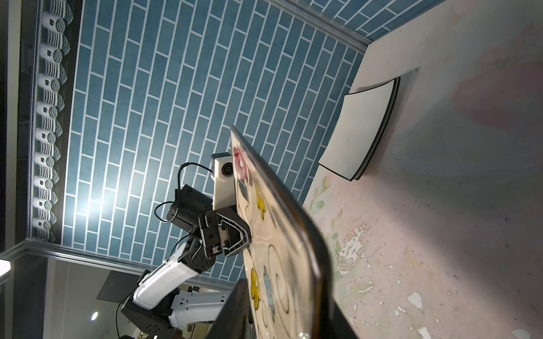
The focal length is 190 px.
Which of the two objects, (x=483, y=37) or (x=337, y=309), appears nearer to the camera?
(x=337, y=309)

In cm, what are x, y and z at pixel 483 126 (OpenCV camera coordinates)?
(27.5, -6.0, 25.0)

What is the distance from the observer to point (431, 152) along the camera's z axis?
30.7 centimetres

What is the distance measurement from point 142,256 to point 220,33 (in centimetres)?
84.0

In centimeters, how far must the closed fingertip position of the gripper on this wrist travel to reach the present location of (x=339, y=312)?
3.5

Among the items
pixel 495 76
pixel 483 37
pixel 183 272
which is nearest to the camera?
pixel 495 76

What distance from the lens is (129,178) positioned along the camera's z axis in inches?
27.25

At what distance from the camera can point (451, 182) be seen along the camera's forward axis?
0.877 feet

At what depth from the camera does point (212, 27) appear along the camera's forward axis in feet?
1.966

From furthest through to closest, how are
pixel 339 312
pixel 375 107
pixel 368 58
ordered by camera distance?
pixel 368 58
pixel 375 107
pixel 339 312

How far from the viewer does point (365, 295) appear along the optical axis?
1.148 ft

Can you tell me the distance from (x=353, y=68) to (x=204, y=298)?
818mm

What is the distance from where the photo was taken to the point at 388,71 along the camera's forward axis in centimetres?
47.7

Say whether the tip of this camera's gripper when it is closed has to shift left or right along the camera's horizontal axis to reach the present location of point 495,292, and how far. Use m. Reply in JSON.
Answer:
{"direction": "right", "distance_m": 0.229}

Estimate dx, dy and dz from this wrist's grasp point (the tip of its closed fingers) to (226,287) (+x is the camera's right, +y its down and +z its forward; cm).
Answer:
(-21.1, 41.0, 74.4)

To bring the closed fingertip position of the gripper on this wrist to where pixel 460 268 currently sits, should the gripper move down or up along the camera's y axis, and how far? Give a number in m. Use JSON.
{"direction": "down", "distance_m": 0.054}

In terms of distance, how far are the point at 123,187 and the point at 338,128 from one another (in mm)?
779

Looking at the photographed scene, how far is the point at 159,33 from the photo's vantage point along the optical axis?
1.930 ft

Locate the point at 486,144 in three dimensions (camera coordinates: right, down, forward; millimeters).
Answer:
(269, -37, 241)

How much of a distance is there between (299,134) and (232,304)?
681 mm

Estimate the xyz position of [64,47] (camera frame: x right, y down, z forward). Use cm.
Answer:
(-62.1, -35.3, 56.4)

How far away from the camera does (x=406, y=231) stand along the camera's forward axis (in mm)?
310

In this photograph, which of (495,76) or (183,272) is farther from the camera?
(183,272)

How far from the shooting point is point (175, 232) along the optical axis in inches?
30.31

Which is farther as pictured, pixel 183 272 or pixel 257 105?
pixel 257 105

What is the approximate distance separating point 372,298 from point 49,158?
100.7 cm

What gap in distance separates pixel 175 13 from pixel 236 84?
0.818 feet
